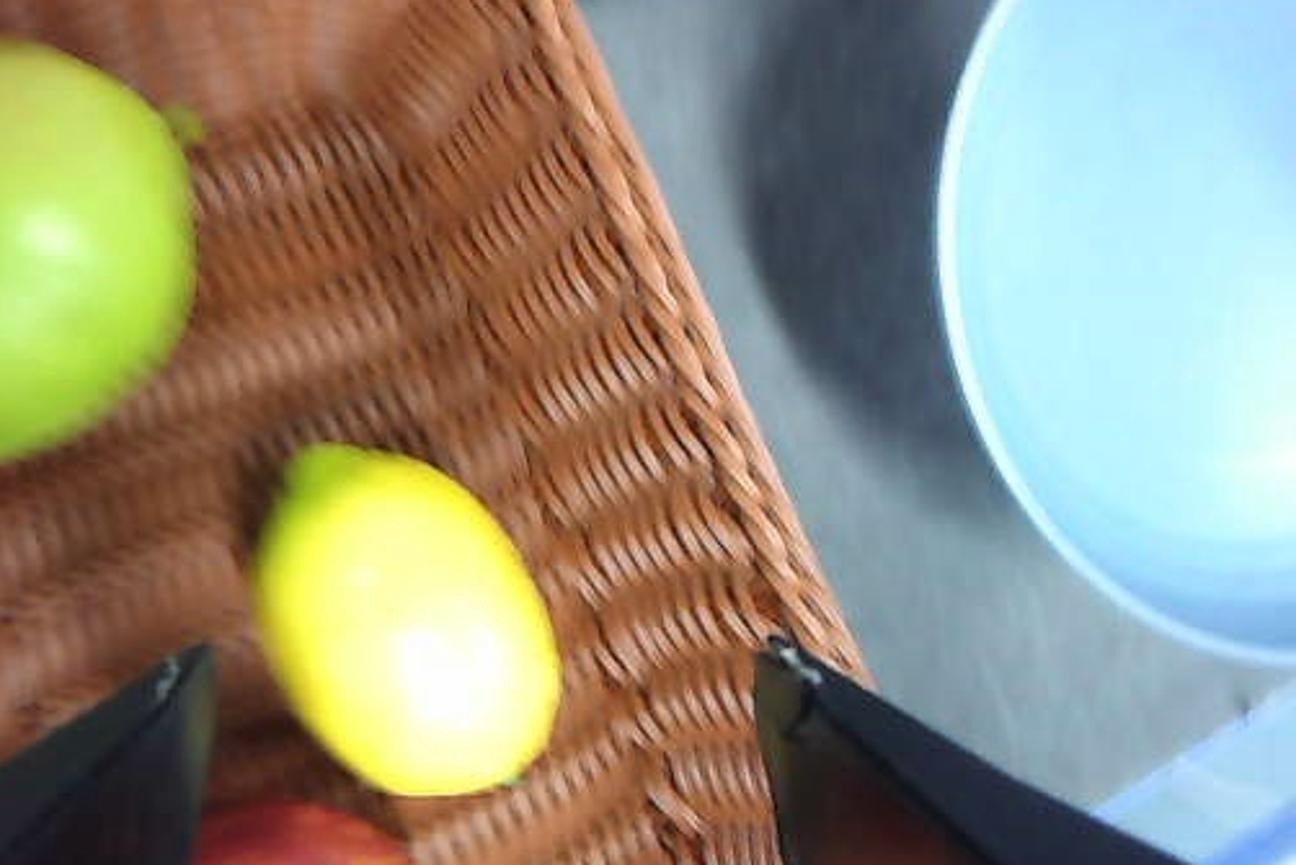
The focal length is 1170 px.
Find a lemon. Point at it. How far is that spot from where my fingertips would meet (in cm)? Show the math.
Where the fingertips would meet: pixel (488, 680), depth ~ 13.3 cm
Lemon: pixel (406, 620), depth ~ 23.3 cm
Ahead = object depth - fingertip depth = 23.3 - 13.3 = 10.0 cm
Right of the fingertips ~ -1.6 cm
Down from the fingertips ~ 0.8 cm
Distance = sqrt(ahead**2 + right**2 + down**2) = sqrt(10.0**2 + (-1.6)**2 + 0.8**2) = 10.2 cm
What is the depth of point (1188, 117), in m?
0.373
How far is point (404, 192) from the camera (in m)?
0.310
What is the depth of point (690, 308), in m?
0.266
